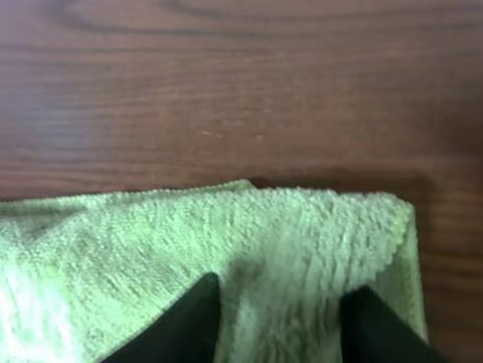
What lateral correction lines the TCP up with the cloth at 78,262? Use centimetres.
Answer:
left by 8.1
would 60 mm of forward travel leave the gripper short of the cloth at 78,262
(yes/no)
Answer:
no
